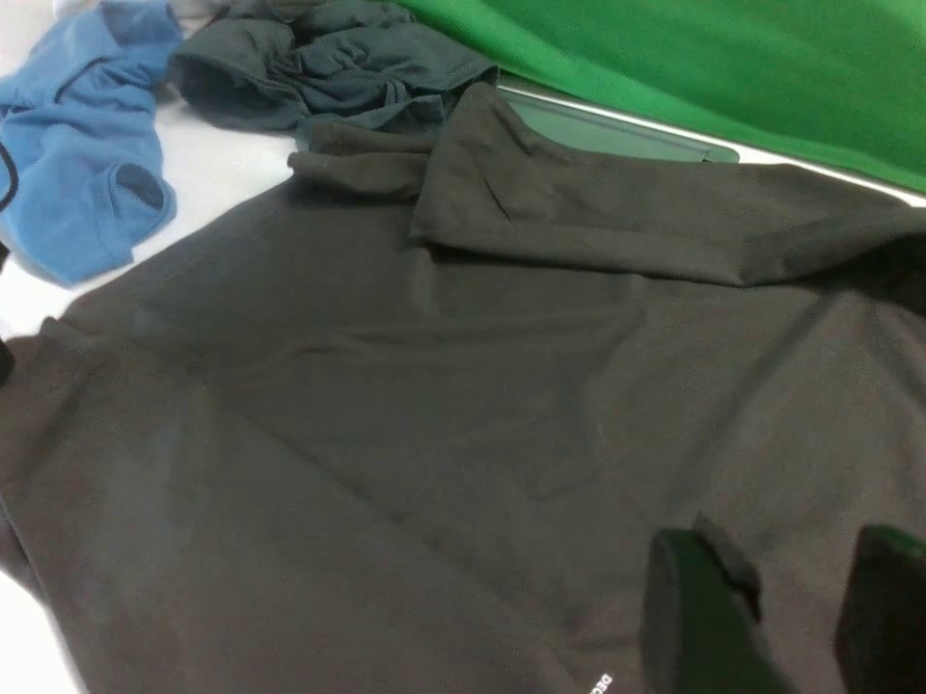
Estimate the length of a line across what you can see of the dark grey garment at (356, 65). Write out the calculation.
Physical size ≈ 26.0 cm
Opposite edges: (170, 63), (497, 67)
Apparent size = √((497 − 170)² + (67 − 63)²) = 327 px
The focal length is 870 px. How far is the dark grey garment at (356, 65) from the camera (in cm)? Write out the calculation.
Distance = focal length × physical size ÷ apparent size = 870 × 26.0 ÷ 327 = 69.2 cm
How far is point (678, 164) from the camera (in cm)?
62.6
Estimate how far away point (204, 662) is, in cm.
41.8
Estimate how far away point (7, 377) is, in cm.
52.2
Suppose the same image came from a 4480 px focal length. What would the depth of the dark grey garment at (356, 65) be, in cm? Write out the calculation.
Distance = focal length × physical size ÷ apparent size = 4480 × 26.0 ÷ 327 = 356.2 cm
